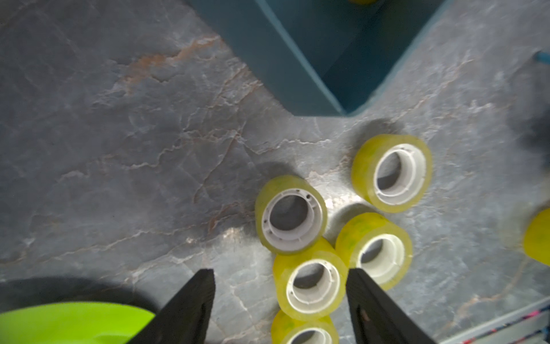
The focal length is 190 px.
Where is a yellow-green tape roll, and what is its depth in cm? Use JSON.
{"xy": [310, 304], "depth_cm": 12.9}
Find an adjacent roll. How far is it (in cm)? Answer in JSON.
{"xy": [287, 327], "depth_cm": 13.2}
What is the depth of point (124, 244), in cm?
11.4
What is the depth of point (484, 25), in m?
0.12
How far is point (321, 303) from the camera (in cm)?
12.9
